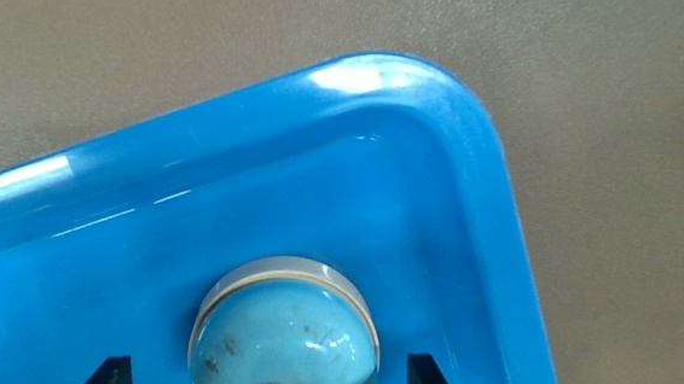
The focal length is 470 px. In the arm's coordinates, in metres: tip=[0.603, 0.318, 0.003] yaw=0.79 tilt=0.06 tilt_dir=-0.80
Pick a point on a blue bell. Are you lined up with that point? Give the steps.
Blue bell: at (282, 373)
Spot straight below the gripper: (269, 364)
Offset right in the picture ≈ 0.006 m
Offset up in the picture ≈ 0.016 m
Picture right, in the arm's axes = (cos(yaw), sin(yaw)) = (cos(0.79), sin(0.79)) = (0.704, 0.710)
Picture up, in the arm's axes = (-sin(yaw), cos(yaw)) = (-0.710, 0.704)
Move = offset right × picture right + offset up × picture up = 0.006 × (0.704, 0.710) + 0.016 × (-0.710, 0.704) = (-0.007, 0.016) m
Target = tip + move = (0.603, 0.318) + (-0.007, 0.016) = (0.596, 0.334) m
Length of the move = √((-0.007)² + 0.016²) = 0.017 m
Lined up (within 0.02 m)? 0.017 < 0.02, so yes
